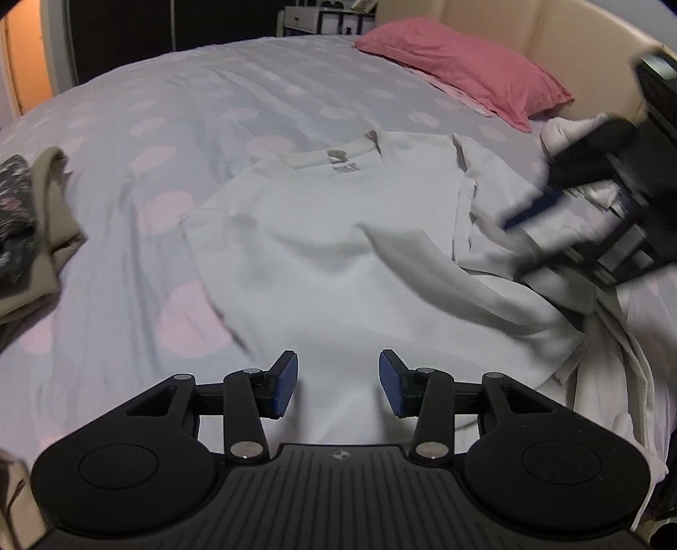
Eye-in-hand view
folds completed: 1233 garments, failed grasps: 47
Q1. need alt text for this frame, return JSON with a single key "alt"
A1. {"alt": "Wrist camera view of a black gripper over a white shirt laid on a bed"}

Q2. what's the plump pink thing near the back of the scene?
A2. It's a pillow.

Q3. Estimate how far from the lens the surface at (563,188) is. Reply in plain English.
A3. The surface at (563,188) sits 18.1 centimetres from the camera.

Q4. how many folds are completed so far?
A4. 1233 garments

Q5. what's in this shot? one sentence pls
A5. A black gripper is in front of a white garment spread on a polka-dot bed sheet, with a pillow and a padded headboard behind and part of another black gripper at the right.

